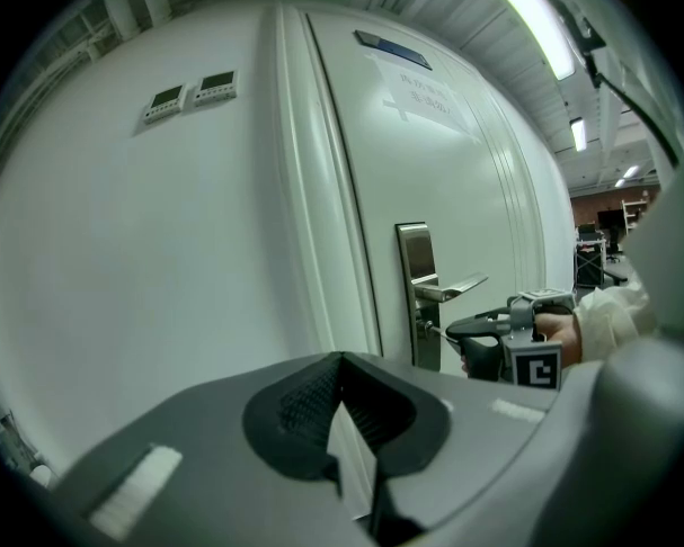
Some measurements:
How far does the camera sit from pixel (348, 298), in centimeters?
Its depth is about 25.3 centimeters.
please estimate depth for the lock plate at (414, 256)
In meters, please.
Roughly 0.283 meters from the viewpoint.
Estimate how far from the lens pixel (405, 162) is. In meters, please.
That's 0.285 meters.
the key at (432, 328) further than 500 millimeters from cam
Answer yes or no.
no
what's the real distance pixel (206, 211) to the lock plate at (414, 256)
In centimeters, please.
approx 33.7 centimeters
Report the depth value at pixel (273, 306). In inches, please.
It's about 9.0 inches away.
